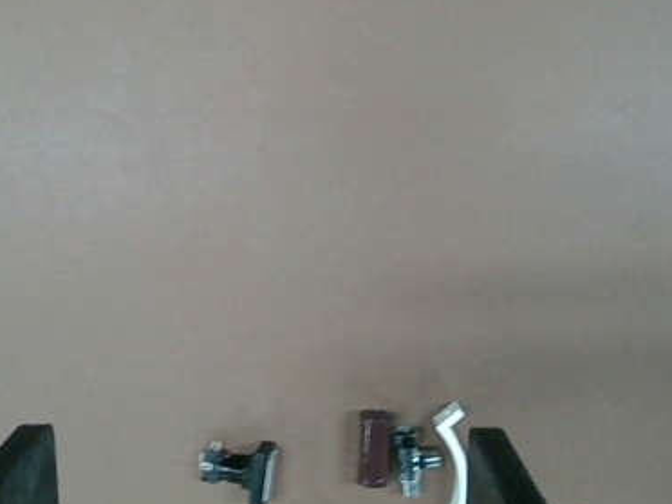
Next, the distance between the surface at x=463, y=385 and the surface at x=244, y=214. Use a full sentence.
The surface at x=463, y=385 and the surface at x=244, y=214 sit about 24.9 centimetres from each other.
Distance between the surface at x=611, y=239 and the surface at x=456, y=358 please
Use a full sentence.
The vector from the surface at x=611, y=239 to the surface at x=456, y=358 has a length of 17.7 centimetres.
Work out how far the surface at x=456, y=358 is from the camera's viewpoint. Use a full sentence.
The surface at x=456, y=358 is at a depth of 64.2 centimetres.
